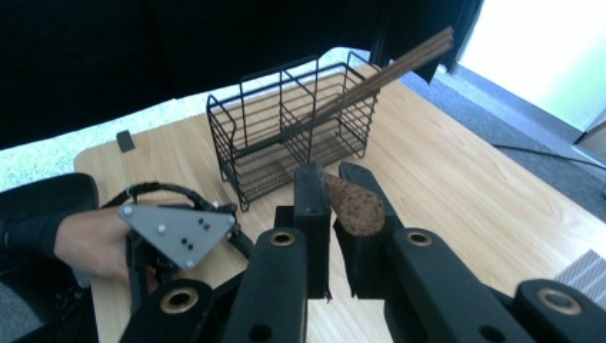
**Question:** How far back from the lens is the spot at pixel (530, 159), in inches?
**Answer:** The camera is 55.4 in from the spot at pixel (530, 159).

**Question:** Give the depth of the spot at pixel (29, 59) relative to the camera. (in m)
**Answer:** Roughly 0.957 m from the viewpoint.

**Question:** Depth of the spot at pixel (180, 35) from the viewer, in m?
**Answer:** The spot at pixel (180, 35) sits about 1.169 m away.

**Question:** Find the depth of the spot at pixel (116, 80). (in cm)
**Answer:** The depth is 114.5 cm.

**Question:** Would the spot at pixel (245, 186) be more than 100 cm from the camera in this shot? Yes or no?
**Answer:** no

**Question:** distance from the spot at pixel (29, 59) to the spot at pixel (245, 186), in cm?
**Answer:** It comes to 99.3 cm.

